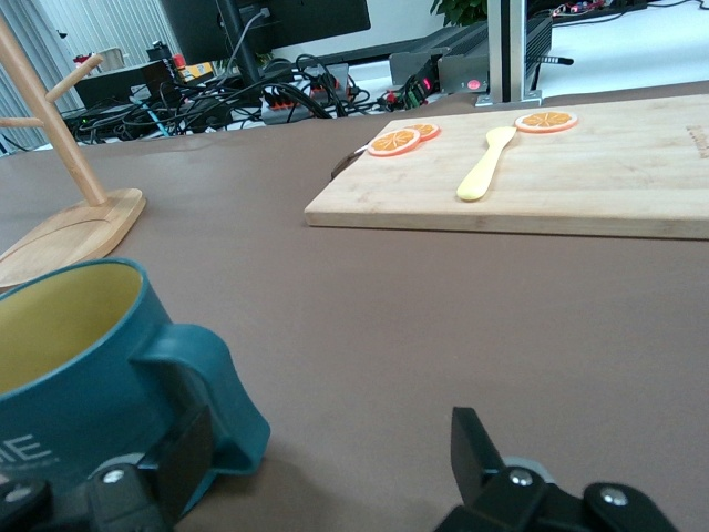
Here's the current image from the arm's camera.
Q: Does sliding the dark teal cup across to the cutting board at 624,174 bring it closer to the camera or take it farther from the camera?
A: Farther
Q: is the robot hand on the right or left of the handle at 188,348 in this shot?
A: Right
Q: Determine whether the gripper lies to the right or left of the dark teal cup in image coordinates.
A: Right
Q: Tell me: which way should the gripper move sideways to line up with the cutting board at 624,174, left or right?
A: Right
